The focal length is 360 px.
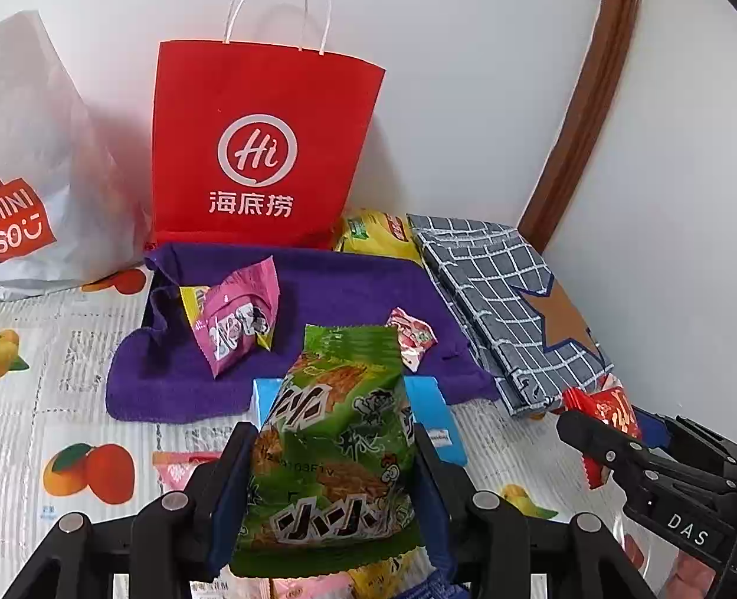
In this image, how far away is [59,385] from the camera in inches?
9.10

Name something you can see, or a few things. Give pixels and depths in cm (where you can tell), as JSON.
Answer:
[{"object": "small strawberry-print packet", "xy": [412, 336], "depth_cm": 39.4}, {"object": "white plastic bag", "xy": [3, 166]}, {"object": "red paper bag", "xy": [264, 147], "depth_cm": 35.0}, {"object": "purple towel", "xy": [336, 295], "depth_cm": 44.4}, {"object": "fruit-print cover", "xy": [3, 460]}, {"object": "pink packet", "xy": [235, 324], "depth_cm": 29.9}]

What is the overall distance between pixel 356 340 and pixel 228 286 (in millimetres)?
223

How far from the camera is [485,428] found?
0.355 m

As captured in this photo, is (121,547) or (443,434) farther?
(443,434)

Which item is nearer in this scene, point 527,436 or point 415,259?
point 527,436

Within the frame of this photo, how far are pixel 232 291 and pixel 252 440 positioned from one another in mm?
233

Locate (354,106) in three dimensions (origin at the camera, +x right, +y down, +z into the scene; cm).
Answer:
(-1.0, -20.5, 34.5)

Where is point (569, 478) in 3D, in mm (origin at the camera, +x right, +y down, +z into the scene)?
(235, 193, 330)

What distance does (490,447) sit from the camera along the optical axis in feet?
1.102

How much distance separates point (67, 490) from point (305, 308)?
12.15 inches

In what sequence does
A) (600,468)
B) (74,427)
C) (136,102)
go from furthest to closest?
(136,102)
(74,427)
(600,468)

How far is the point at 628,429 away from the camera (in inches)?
6.06

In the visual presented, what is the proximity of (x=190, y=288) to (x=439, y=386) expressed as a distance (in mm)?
264

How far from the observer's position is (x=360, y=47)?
415 mm

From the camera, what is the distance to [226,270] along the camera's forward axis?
1.328 ft

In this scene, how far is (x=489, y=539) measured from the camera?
5.9 centimetres

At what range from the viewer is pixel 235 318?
0.982ft
